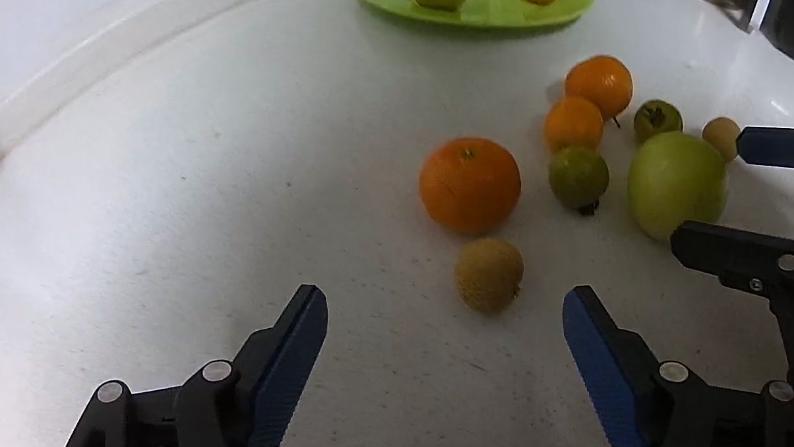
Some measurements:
If this photo were cropped to just its right half, would most of the worktop at 250,133 survive the crop?
A. no
B. yes
A

If a lamp at the camera lit two equally pale objects, which would get more light, the brown fruit at 488,274 or the worktop at 250,133?
A. the brown fruit
B. the worktop
A

Looking through the camera, which side of the worktop at 250,133 does the brown fruit at 488,274 sit on, left or right?
A. left
B. right
B

